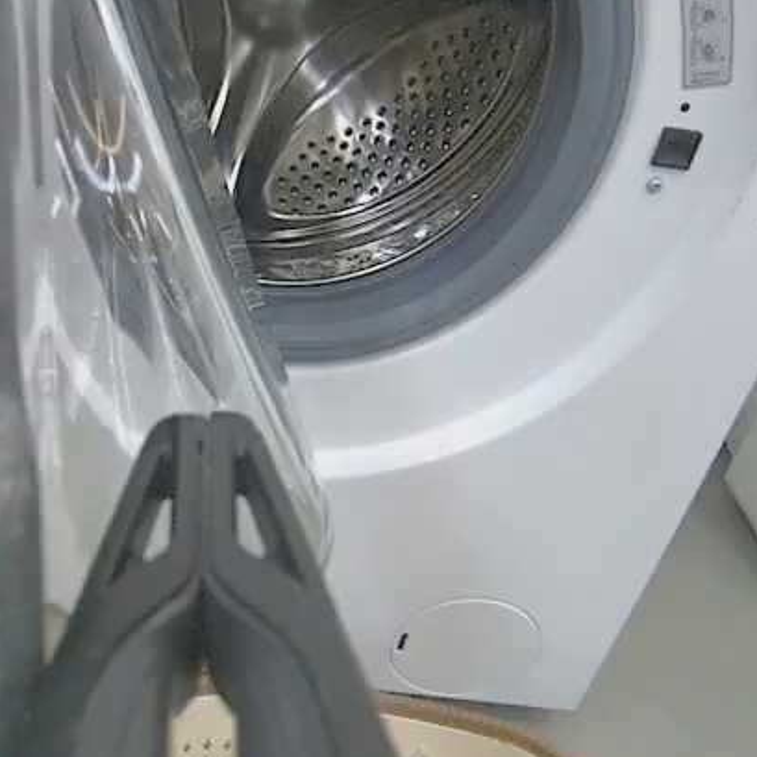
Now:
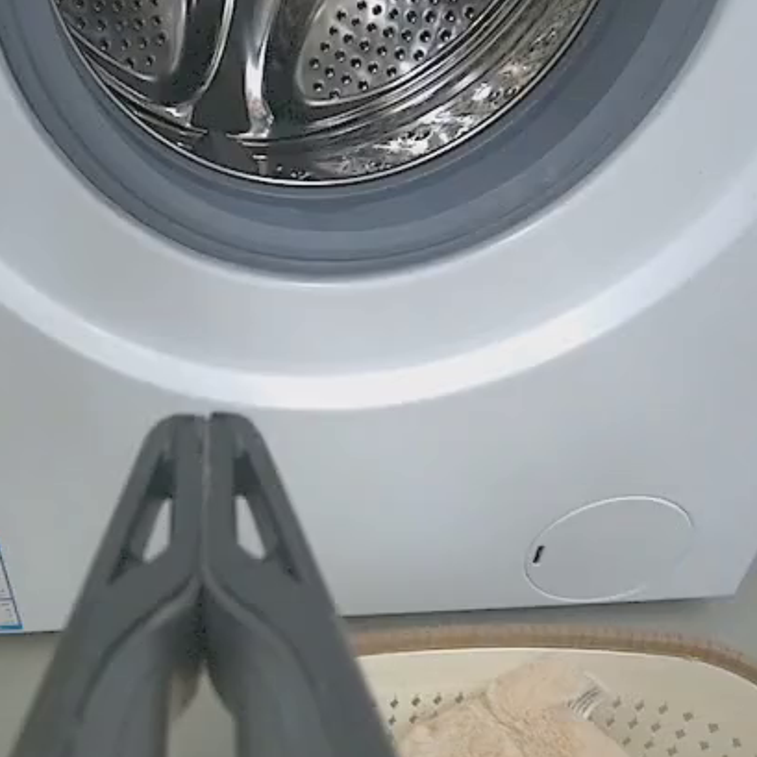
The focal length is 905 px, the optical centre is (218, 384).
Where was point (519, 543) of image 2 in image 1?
[387, 628]
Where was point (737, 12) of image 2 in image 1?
[604, 199]
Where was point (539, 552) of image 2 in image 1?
[403, 640]
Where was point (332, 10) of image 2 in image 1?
[304, 139]
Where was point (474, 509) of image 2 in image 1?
[349, 590]
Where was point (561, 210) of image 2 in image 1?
[450, 336]
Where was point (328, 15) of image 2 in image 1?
[300, 143]
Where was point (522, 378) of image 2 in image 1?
[402, 476]
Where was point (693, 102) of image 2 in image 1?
[566, 266]
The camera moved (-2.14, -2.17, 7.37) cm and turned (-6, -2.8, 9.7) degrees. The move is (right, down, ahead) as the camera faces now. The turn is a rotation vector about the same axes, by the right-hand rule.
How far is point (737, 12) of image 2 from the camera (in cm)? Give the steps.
Match in image 1: (604, 199)
Lens distortion: too large to triangulate
Depth ≈ 41.4 cm
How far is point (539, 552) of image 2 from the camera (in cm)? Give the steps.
Match in image 1: (403, 640)
Lens distortion: small
With the camera's turn undone = (403, 640) rotated by (6, 2.8, -9.7) degrees = (477, 505)
Disparity in x = 477 - 539 = -62 px
Pixels from centre = 477 - 218 = 259 px
Depth = (focal length × move right - pixels from centre × move ahead) / disparity = (905 × (-2.14) - 259 × 7.37) / (-62) = (-1936.7 - 1908.83) / (-62) = -3845.53 / (-62) = 62.0 cm
